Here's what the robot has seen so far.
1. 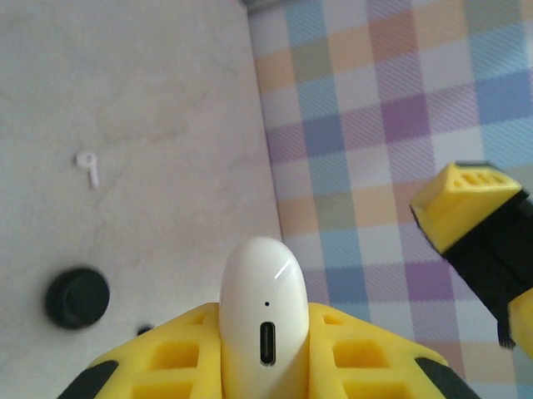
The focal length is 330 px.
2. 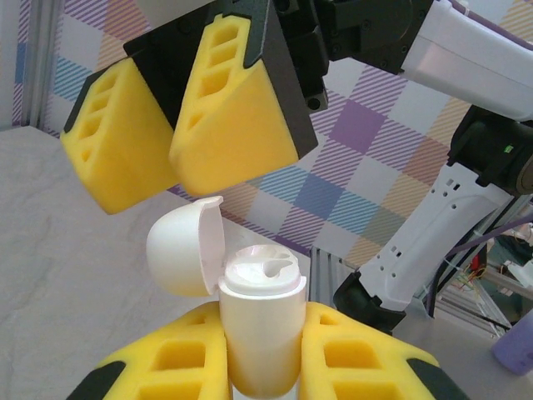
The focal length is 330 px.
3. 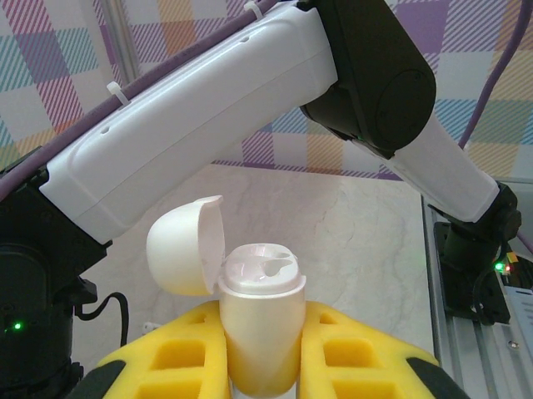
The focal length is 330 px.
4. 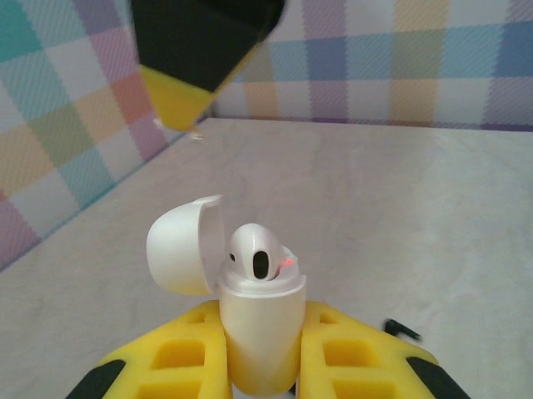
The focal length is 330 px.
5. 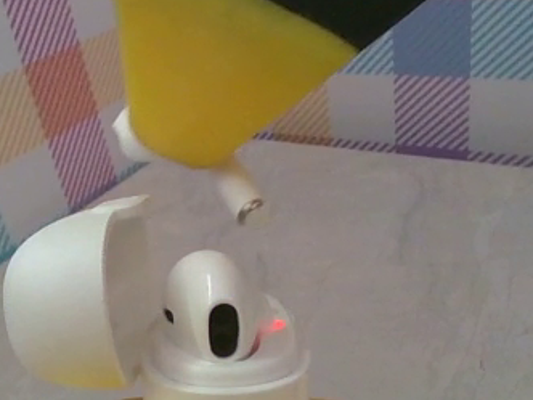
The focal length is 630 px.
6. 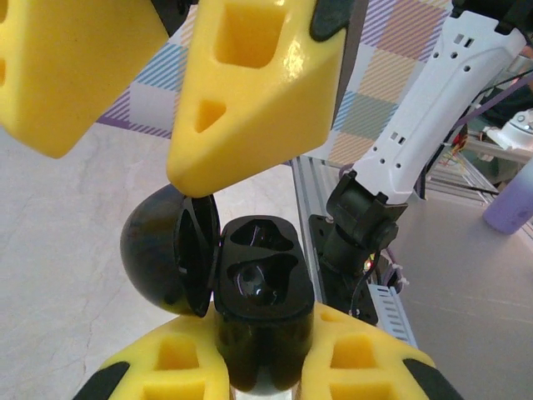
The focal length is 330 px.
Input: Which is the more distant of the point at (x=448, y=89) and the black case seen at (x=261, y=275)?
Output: the point at (x=448, y=89)
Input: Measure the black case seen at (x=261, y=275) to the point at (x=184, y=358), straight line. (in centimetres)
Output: approximately 2.4 centimetres
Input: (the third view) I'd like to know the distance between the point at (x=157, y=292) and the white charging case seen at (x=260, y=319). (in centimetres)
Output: approximately 45.3 centimetres
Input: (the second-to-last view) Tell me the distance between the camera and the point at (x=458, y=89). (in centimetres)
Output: approximately 73.1 centimetres
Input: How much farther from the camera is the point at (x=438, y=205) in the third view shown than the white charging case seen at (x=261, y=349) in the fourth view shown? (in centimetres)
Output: 28.2 centimetres
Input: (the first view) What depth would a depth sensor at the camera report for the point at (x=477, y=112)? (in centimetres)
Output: approximately 64.3 centimetres
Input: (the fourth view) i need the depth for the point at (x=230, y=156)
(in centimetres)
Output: approximately 66.5 centimetres
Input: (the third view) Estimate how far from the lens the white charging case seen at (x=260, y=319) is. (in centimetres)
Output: approximately 6.8 centimetres
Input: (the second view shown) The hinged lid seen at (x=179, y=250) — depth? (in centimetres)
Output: approximately 7.0 centimetres
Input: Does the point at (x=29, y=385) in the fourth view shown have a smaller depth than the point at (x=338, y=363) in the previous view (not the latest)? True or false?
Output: true
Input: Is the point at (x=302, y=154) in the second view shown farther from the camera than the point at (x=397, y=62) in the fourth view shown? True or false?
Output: false
